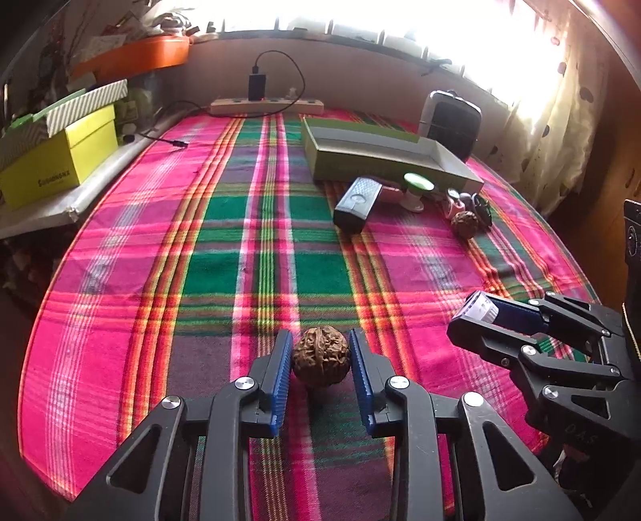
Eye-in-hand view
Query: What's the range from the camera to the walnut located at 321,356?
Result: 0.103 m
Query: How far are the power strip located at 267,105 and the plaid tablecloth located at 200,249 from each other?
Result: 0.441 m
Query: Judging from the image, how far is the walnut located at 321,356 from the surface at 202,94?
Result: 0.694 m
Query: Which is closer: the power strip located at 267,105, the surface at 137,209?
Result: The surface at 137,209
Query: Let me know the depth of the plaid tablecloth located at 200,249.
Result: 0.169 m
Query: Which of the surface at 386,423 or the surface at 202,94 is the shorter distance from the camera?
Result: The surface at 386,423
Query: What's the camera depth reading for the surface at 148,172?
Result: 0.237 m
Query: Camera distance of the surface at 365,65?
Result: 0.479 m
